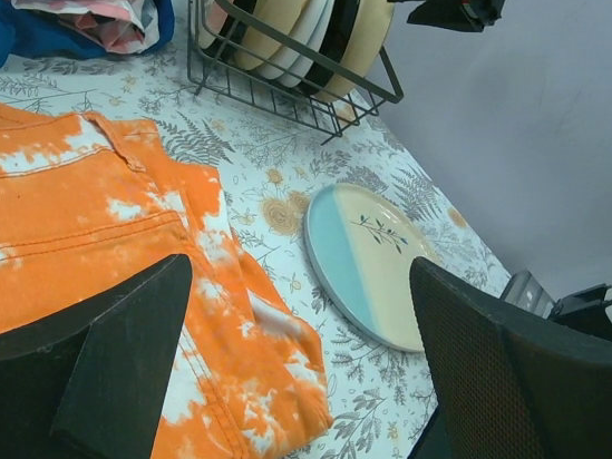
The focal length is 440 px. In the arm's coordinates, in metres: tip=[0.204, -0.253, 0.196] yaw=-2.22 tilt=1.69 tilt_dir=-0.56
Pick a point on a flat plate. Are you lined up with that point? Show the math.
Flat plate: at (371, 265)
Going straight down, the gripper lands at: (120, 431)
Gap right in the image ≈ 0.201 m
Gap up in the image ≈ 0.214 m
Image right, in the arm's axes = (cos(yaw), sin(yaw)) = (cos(-2.22), sin(-2.22)) = (-0.605, -0.797)
Image up, in the arm's axes = (-sin(yaw), cos(yaw)) = (0.797, -0.605)
Move = gap right * image right + gap up * image up = 0.201 * (-0.605, -0.797) + 0.214 * (0.797, -0.605) = (0.049, -0.290) m
Goal = tip + move = (0.204, -0.253) + (0.049, -0.290) = (0.253, -0.543) m
Distance to move = sqrt(0.049^2 + (-0.290)^2) = 0.294 m
Lined up (within 0.02 m)? 0.294 >= 0.02, so no
